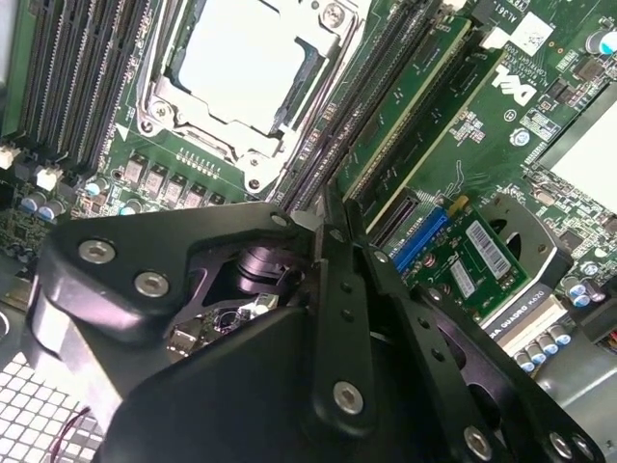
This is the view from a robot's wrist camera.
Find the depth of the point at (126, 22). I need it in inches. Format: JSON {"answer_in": 6.1}
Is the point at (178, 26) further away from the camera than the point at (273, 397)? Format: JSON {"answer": true}
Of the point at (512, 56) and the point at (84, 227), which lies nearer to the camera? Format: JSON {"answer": "point at (84, 227)"}
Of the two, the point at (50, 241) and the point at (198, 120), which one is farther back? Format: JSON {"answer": "point at (198, 120)"}
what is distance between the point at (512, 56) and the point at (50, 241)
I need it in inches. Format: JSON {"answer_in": 6.8}
